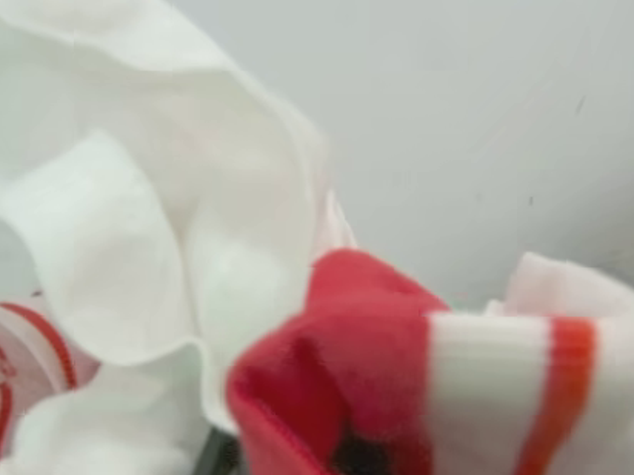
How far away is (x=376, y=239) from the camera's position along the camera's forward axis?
2.557 ft

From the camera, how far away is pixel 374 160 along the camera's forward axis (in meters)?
0.743

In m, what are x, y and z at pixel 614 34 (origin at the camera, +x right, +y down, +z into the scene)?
(0.305, -0.204, 0.827)

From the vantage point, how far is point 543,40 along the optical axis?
2.572ft

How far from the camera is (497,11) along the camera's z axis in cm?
74.4

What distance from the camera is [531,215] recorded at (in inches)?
34.55

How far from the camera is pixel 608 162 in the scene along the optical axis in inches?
35.48

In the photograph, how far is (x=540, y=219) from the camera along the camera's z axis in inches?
34.93

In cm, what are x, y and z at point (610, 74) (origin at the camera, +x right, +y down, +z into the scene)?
(30.9, -16.8, 84.6)

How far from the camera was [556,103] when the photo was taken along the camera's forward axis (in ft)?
2.708

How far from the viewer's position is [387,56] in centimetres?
70.5

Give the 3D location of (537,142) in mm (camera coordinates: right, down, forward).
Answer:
(234, -98, 836)
